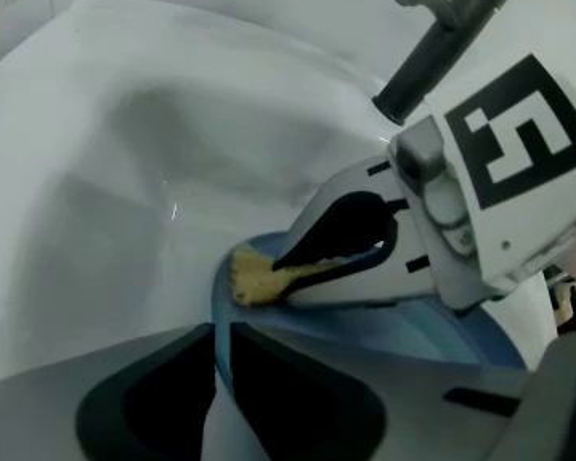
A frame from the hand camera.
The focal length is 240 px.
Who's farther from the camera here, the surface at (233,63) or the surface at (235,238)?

the surface at (235,238)

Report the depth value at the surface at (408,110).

25.3cm

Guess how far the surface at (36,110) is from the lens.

7.3cm

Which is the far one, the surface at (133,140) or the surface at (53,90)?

the surface at (133,140)

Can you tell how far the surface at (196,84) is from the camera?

15.0cm

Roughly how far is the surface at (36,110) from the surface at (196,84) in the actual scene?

11.1cm

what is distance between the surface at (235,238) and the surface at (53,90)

19.2cm

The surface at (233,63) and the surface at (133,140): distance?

10.7cm

